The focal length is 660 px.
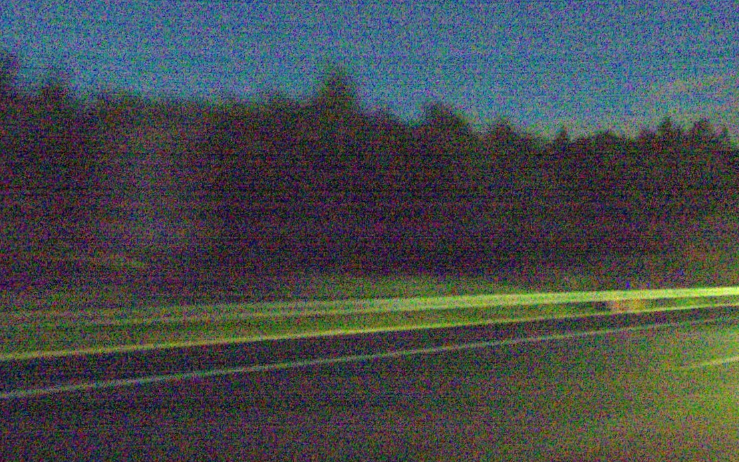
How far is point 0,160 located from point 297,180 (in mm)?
11757

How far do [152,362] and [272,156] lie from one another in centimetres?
2166

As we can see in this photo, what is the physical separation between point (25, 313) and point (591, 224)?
37290mm

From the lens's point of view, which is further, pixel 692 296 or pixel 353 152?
pixel 353 152

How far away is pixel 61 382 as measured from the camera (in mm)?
8289

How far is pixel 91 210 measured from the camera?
1700cm

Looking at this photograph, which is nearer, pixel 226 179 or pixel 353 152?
pixel 226 179

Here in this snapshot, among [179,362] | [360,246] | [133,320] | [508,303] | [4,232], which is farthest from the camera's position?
[360,246]

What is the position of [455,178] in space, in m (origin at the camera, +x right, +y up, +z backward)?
(4.59, 2.71, -35.54)

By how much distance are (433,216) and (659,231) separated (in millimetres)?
22076

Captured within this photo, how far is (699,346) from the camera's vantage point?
486 inches

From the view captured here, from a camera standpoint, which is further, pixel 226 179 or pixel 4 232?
pixel 226 179

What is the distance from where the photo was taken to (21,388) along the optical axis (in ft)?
26.0

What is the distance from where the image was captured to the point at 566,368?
977 centimetres

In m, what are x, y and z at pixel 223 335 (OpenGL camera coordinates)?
(-2.92, -2.03, -13.27)

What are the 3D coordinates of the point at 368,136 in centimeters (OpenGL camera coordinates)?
(-4, 496, -3641)

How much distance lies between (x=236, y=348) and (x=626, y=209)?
40.5 meters

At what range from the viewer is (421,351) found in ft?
37.4

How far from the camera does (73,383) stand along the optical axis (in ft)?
27.0

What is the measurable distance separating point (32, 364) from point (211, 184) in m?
17.0

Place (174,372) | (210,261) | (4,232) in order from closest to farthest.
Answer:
1. (174,372)
2. (4,232)
3. (210,261)

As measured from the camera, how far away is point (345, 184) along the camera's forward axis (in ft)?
114

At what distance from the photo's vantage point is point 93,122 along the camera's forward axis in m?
27.3
